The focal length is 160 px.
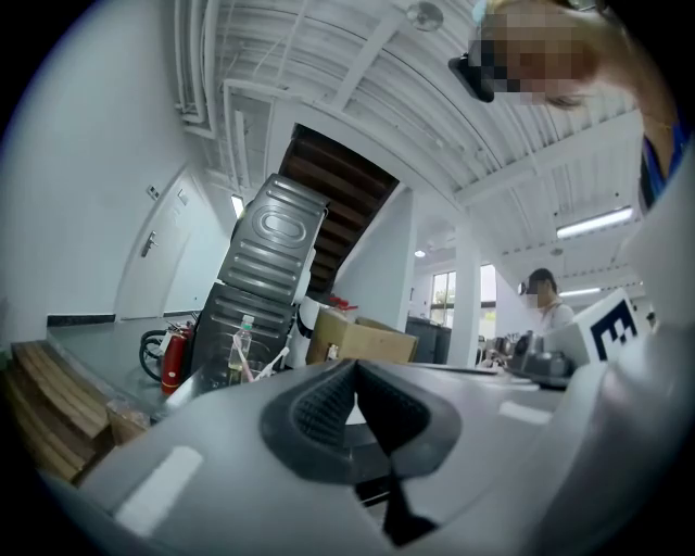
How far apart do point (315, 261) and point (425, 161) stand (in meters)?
1.946

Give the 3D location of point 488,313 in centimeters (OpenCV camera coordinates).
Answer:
(384.2, 100.2, 373.0)

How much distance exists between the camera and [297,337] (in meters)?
1.565

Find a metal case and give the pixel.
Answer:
[267, 283]

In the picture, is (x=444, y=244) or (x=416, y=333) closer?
(x=416, y=333)

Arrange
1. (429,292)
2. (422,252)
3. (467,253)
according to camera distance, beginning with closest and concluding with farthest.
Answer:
(467,253) < (422,252) < (429,292)

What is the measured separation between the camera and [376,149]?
4.249ft

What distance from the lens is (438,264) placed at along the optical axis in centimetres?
358.6

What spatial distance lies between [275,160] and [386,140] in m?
1.265

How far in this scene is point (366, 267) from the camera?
6.717 feet

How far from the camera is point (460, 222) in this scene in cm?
186.3

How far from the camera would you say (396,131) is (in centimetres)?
128.9

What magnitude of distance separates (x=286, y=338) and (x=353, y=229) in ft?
5.649

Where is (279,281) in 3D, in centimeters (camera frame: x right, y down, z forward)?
(-43.1, 2.6, 94.9)

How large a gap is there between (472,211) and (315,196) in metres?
2.125

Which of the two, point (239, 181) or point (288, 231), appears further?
point (239, 181)

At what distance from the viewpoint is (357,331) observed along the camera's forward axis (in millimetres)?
836

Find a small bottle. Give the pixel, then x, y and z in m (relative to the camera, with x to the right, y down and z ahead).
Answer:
(247,335), at (-0.390, 0.217, 0.539)

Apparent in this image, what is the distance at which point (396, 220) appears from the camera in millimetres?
1762
